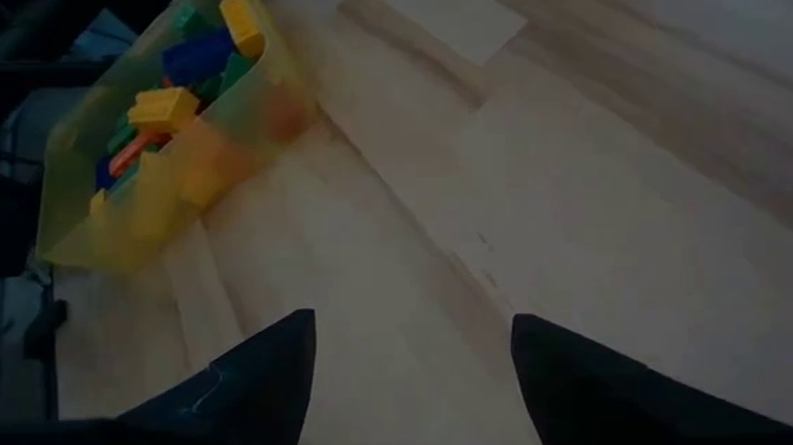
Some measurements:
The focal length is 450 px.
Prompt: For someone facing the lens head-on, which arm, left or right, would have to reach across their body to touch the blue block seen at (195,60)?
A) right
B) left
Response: B

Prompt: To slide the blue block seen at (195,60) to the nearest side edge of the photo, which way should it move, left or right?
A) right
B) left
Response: B

